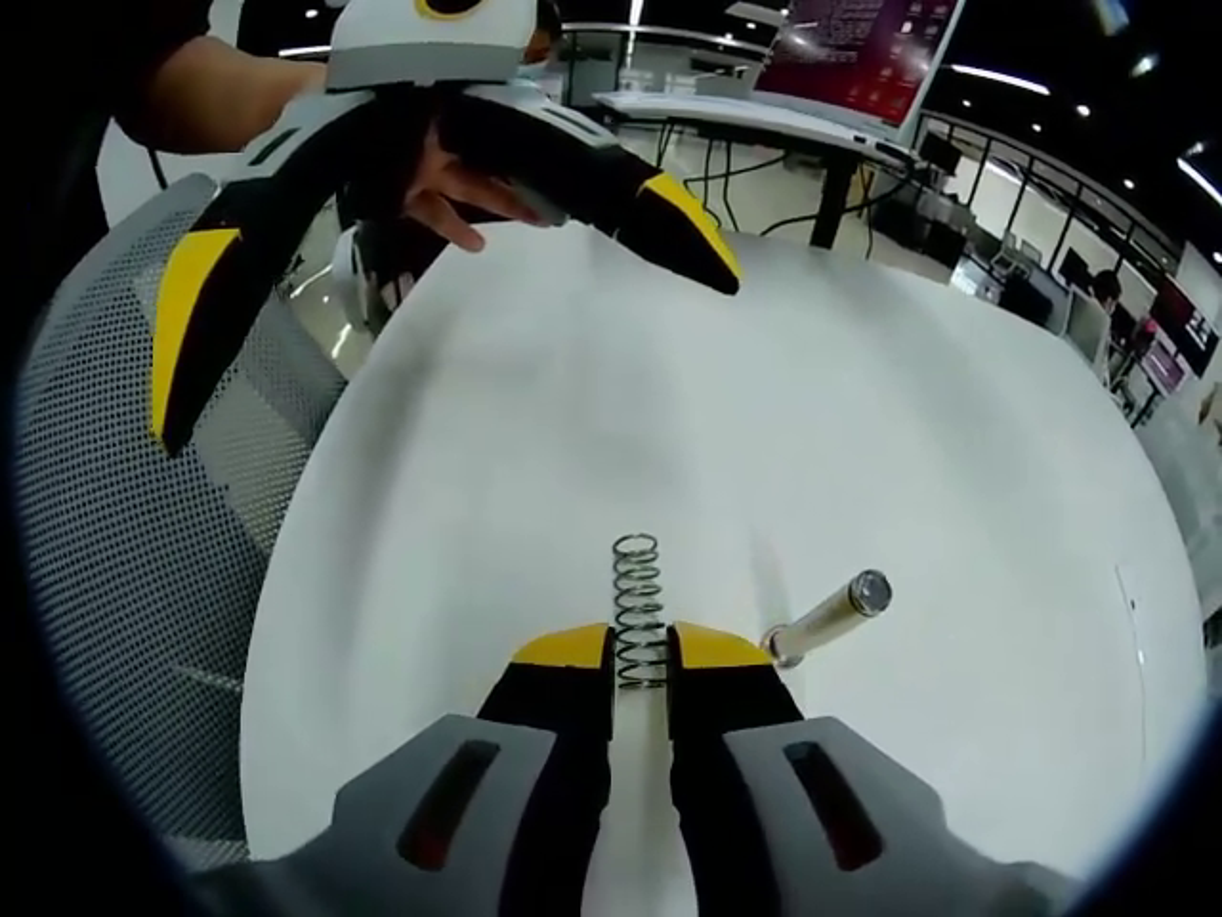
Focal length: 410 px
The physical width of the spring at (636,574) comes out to 0.017m.
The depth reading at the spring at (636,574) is 0.139m.
